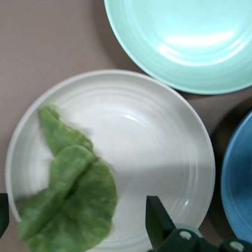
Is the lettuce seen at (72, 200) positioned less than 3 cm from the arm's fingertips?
no
